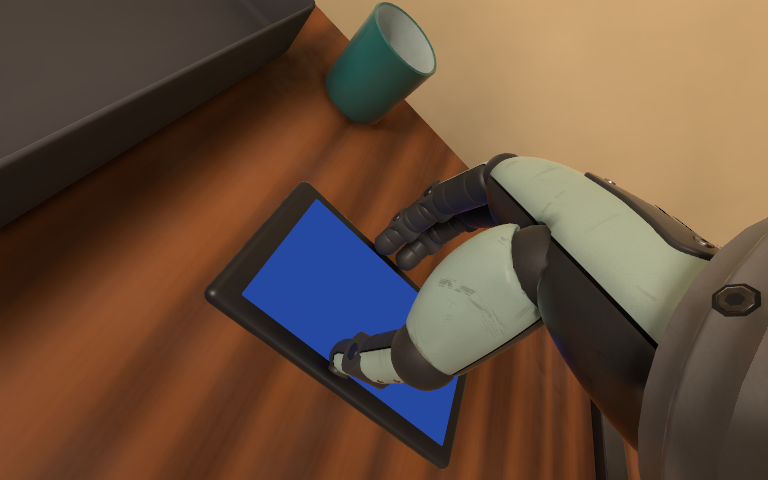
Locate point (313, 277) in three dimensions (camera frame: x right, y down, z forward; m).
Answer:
(-0.029, 0.015, 0.146)

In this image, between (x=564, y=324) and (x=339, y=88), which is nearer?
(x=564, y=324)

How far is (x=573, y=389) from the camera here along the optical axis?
0.405 metres

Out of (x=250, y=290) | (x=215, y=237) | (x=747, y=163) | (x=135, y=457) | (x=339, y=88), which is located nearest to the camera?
(x=250, y=290)

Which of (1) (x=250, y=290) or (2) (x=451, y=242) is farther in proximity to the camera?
(2) (x=451, y=242)

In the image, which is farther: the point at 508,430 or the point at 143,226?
the point at 508,430

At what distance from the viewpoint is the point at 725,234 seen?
67.0cm

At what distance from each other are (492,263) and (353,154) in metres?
0.248

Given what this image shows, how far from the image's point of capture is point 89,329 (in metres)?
0.156

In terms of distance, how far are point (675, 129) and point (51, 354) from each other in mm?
759

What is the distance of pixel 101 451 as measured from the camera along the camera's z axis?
0.145 meters

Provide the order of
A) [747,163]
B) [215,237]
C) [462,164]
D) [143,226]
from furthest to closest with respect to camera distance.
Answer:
[747,163] > [462,164] > [215,237] > [143,226]

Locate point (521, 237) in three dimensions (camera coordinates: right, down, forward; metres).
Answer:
(0.030, -0.001, 0.077)

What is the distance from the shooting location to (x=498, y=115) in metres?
0.632

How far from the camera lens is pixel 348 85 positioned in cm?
29.2

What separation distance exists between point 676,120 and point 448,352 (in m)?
0.677

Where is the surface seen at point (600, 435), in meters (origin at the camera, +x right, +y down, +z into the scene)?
(0.234, 0.212, 0.390)

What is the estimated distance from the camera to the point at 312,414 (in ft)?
0.673

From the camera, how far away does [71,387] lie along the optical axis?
146mm

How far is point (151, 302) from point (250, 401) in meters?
0.070

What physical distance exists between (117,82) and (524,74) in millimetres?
555

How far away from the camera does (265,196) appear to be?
0.774ft

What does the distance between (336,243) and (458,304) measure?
0.089m
